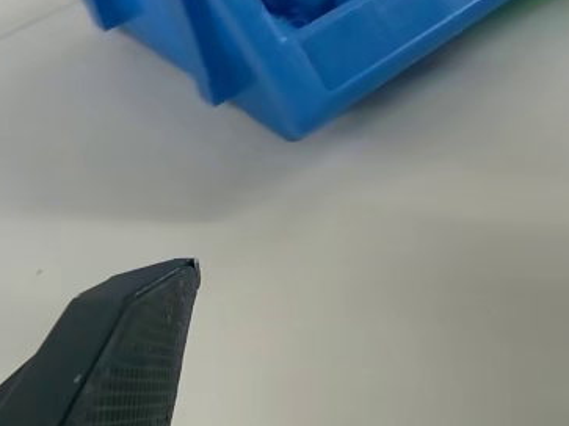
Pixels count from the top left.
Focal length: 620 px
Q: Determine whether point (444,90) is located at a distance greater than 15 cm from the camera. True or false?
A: true
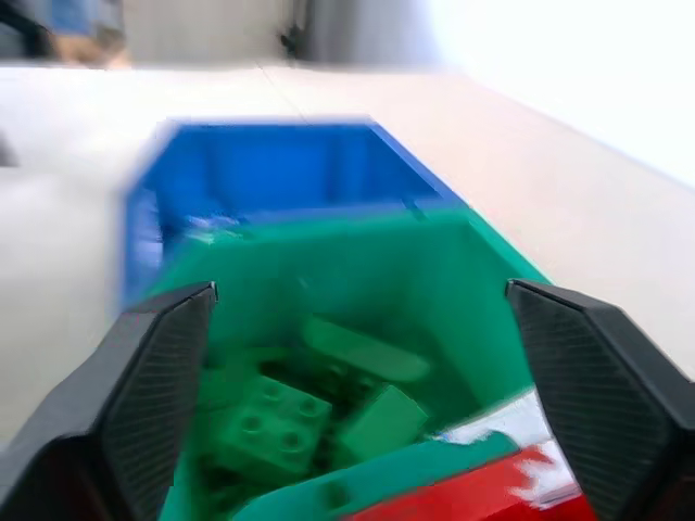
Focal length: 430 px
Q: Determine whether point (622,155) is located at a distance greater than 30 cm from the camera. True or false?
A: true
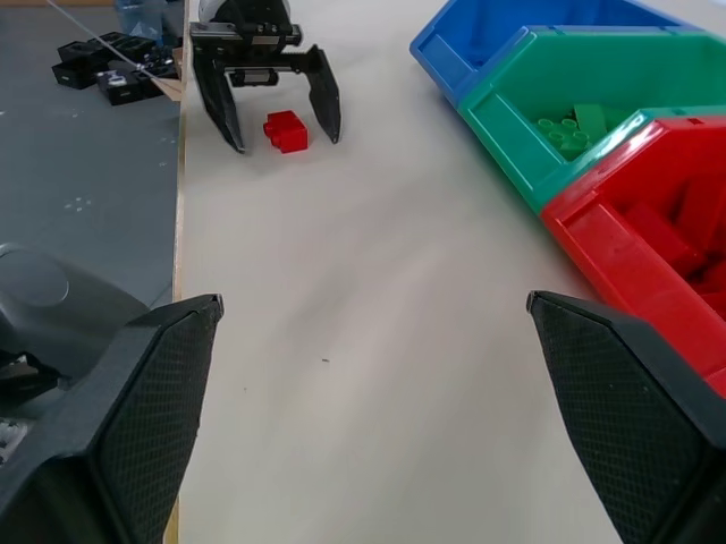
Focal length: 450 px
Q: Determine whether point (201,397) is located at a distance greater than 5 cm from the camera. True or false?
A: true
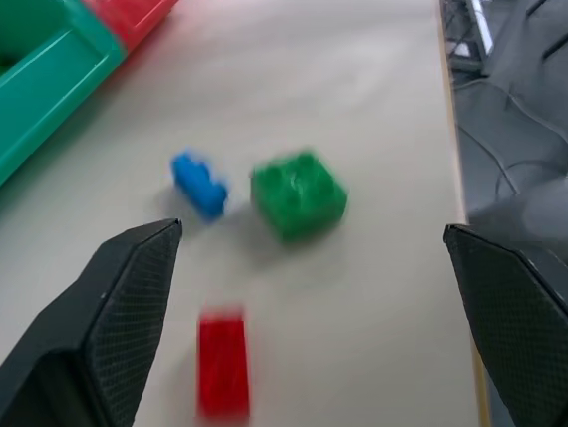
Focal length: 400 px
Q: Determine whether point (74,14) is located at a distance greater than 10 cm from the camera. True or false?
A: true
